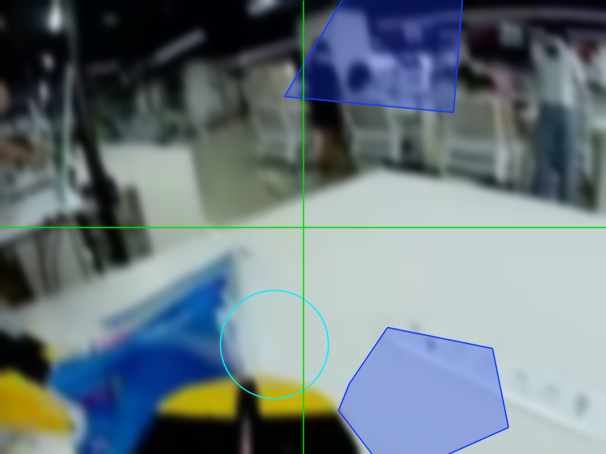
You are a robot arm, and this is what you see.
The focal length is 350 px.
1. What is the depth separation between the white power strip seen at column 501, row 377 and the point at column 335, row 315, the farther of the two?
~14.1 centimetres
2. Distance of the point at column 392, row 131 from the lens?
~268.1 centimetres
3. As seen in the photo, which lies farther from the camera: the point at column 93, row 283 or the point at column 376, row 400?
the point at column 93, row 283
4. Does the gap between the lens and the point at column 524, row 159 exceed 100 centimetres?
yes
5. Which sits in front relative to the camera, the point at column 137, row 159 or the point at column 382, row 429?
the point at column 382, row 429
